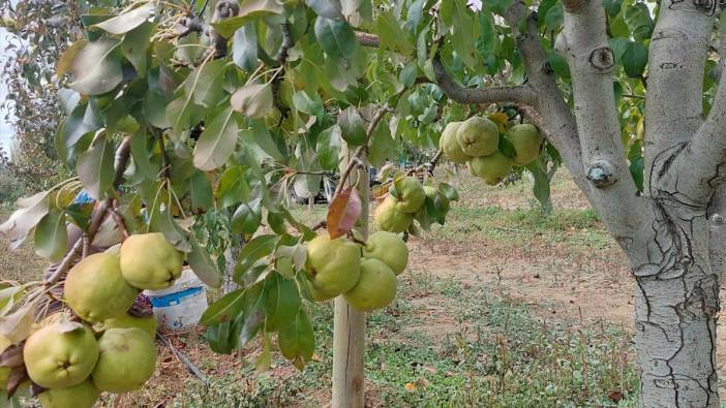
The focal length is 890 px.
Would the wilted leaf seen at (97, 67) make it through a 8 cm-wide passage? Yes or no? yes
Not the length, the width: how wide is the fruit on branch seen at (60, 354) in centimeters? 8.2 cm
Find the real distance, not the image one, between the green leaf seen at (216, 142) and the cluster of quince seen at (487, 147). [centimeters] 69.9 cm
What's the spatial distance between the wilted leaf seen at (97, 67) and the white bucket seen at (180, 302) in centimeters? 314.4 cm
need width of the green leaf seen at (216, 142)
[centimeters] 4.3 cm
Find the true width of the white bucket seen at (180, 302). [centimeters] 26.5 cm
